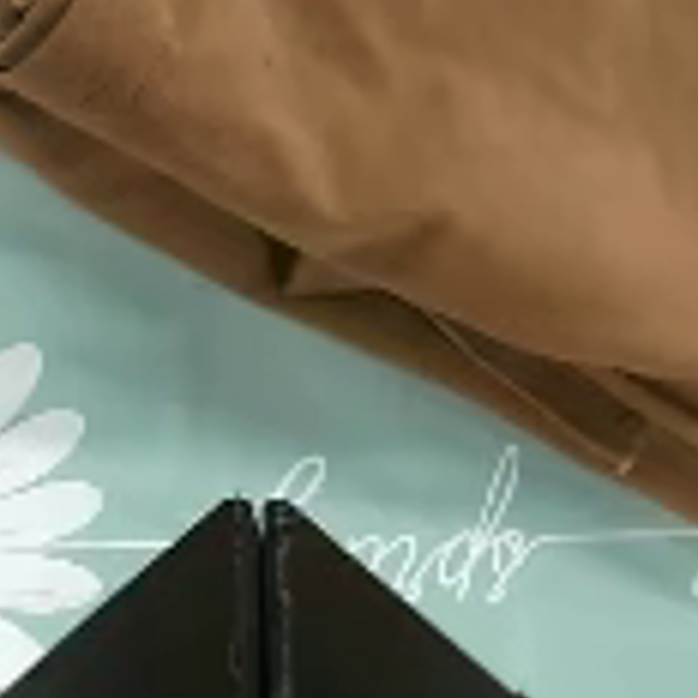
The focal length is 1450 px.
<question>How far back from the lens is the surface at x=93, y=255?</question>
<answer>About 35.1 cm</answer>
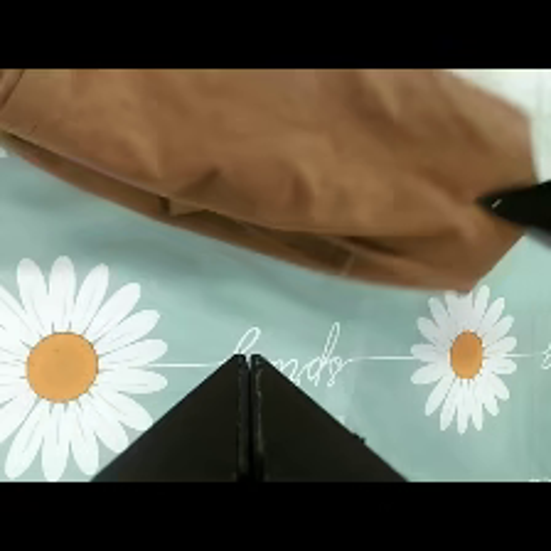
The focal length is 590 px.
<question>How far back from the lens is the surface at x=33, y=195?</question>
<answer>About 31.6 cm</answer>
